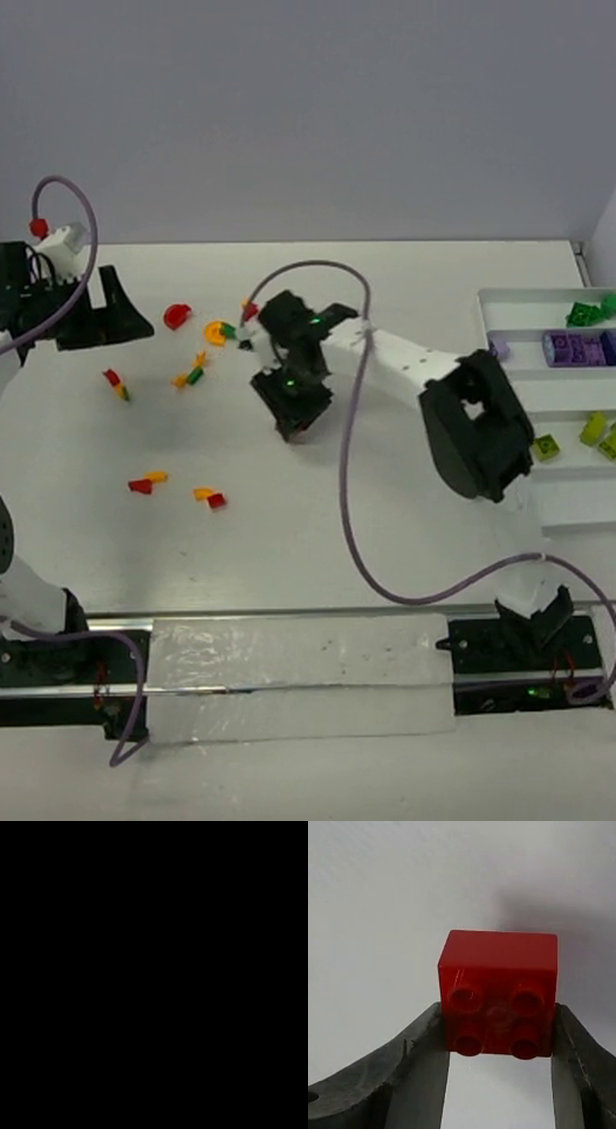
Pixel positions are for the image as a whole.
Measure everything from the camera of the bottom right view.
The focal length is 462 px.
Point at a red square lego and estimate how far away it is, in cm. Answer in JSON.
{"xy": [498, 992], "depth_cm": 12.5}
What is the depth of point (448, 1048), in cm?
13.5
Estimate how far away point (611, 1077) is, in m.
0.09
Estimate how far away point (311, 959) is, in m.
0.17
